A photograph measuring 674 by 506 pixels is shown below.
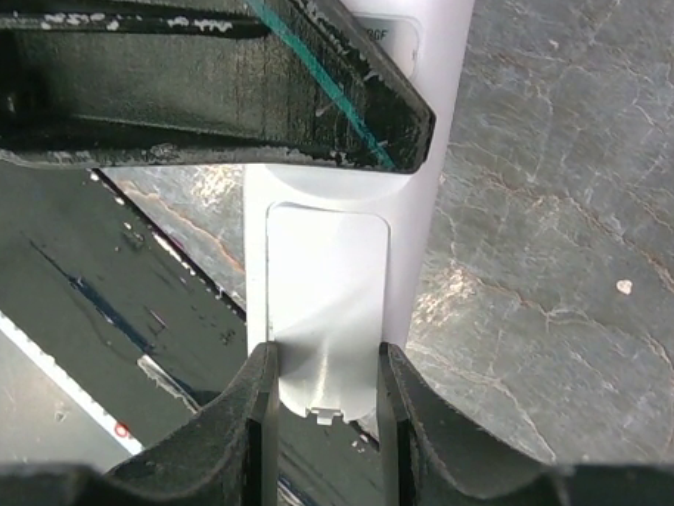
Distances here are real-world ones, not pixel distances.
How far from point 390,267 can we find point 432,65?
1.87 inches

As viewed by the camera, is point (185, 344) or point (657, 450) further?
point (185, 344)

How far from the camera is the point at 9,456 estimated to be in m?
0.383

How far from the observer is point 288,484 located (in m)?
0.333

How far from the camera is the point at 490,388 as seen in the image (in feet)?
0.955

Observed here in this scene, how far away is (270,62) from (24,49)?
43 millimetres

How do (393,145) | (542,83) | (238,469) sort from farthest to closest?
(542,83) > (393,145) > (238,469)

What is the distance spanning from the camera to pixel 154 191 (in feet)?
1.010

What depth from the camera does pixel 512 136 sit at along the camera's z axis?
0.258 m

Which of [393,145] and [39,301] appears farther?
[39,301]

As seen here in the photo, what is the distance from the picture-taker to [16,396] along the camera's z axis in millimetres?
367

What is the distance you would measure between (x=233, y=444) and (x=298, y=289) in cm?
6.0

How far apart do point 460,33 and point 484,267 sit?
0.180 m

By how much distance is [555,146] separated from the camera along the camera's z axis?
0.837 ft

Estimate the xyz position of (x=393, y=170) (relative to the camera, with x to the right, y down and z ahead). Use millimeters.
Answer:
(10, -15, 108)

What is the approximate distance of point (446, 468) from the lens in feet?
0.231

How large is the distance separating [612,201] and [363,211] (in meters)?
0.173

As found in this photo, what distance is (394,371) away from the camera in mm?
119

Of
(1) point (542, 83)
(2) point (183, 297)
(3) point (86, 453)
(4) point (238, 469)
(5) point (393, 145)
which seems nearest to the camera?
(4) point (238, 469)

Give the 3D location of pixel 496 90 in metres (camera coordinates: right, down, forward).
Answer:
(0.070, -0.071, 0.255)

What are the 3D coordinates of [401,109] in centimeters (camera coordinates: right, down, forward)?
(1.1, -2.5, 10.2)

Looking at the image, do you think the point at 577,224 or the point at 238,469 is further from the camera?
the point at 577,224

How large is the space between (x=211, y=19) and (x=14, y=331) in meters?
0.326
